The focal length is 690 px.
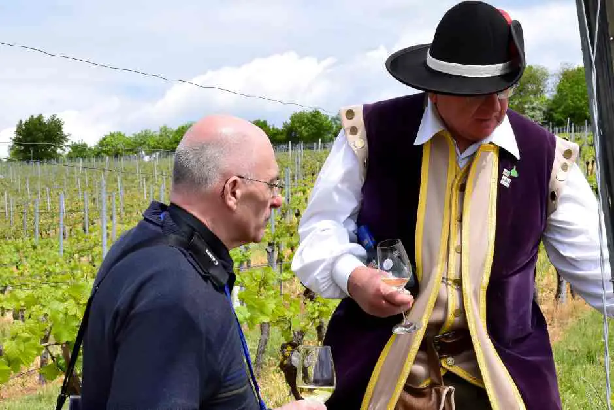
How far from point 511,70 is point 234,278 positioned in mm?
1107

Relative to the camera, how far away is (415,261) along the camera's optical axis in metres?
2.21

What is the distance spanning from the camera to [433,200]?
221 centimetres

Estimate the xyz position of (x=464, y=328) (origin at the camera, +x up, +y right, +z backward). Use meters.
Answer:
(-0.39, 0.50, -2.18)

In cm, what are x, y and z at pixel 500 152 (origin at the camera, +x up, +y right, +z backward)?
(17, 62, -221)

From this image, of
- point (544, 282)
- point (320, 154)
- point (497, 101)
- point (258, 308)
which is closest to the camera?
point (497, 101)

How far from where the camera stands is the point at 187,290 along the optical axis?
1340 millimetres

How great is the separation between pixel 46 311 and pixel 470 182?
3942 millimetres

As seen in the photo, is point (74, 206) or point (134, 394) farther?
point (74, 206)

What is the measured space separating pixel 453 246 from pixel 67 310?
2.99 meters

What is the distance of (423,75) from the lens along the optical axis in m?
2.19

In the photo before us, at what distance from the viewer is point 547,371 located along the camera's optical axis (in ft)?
7.25

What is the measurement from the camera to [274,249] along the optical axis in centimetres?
1033

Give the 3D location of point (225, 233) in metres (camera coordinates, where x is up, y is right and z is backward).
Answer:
(-0.06, -0.19, -1.58)

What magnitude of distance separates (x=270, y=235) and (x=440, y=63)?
314 inches

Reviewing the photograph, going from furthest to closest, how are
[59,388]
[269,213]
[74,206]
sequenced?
[74,206] > [59,388] > [269,213]

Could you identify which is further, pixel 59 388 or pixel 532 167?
pixel 59 388

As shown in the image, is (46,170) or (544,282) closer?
(544,282)

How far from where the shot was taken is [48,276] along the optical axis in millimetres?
11609

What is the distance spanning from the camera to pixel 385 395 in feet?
7.14

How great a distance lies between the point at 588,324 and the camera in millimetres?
7277

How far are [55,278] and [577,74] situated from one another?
230ft

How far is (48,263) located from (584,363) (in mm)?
10181
